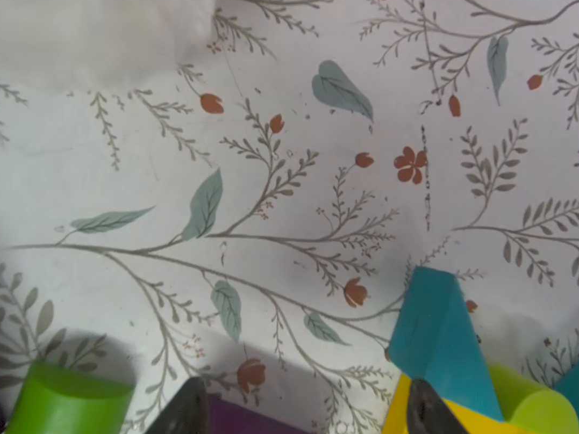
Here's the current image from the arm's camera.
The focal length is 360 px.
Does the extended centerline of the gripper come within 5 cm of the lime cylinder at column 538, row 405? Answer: No
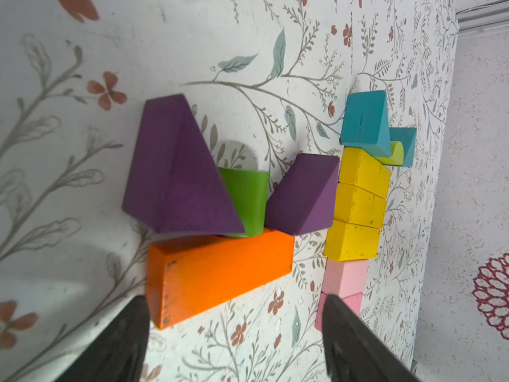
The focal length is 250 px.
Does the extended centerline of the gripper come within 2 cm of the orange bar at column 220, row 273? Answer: Yes
